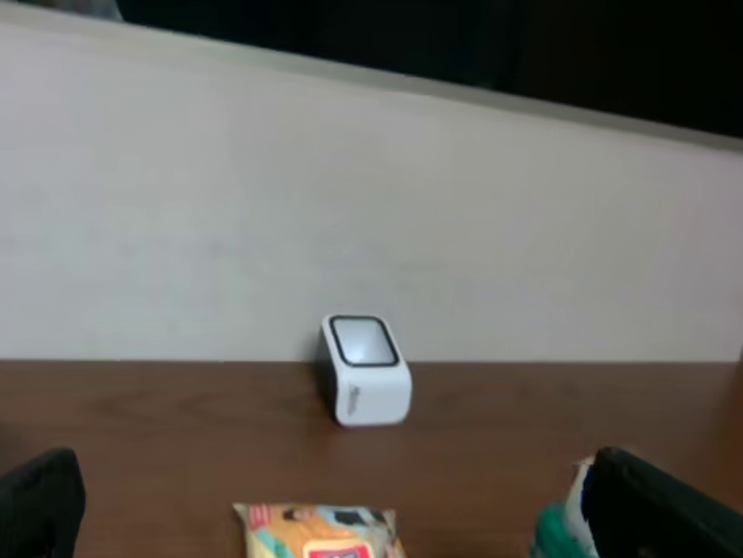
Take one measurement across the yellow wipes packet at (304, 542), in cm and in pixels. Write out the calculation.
True size ≈ 11.0 cm
Edges: (247, 542), (400, 542)
Apparent size = 400 − 247 = 153 px
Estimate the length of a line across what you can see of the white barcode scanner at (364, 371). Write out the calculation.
True size ≈ 13.0 cm
Edges: (364, 316), (364, 424)
Apparent size = 424 − 316 = 108 px
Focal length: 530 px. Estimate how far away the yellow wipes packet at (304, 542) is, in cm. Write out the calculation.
Depth = focal length × true size ÷ apparent size = 530 × 11.0 ÷ 153 = 38.1 cm
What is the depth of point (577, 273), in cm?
78.0
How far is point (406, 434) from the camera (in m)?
0.574
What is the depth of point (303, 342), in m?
0.689
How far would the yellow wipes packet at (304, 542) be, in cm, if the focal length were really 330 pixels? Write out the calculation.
Depth = focal length × true size ÷ apparent size = 330 × 11.0 ÷ 153 = 23.7 cm
